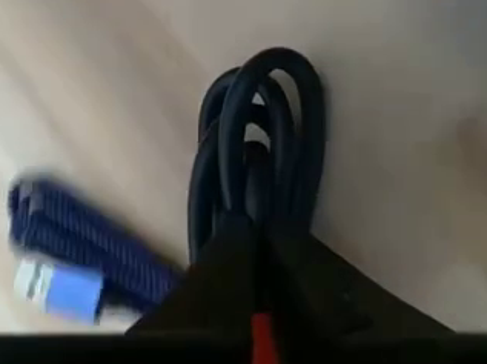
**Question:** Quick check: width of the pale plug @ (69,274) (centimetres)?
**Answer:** 1.6 centimetres

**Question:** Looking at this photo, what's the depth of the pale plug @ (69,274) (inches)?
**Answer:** 5.7 inches

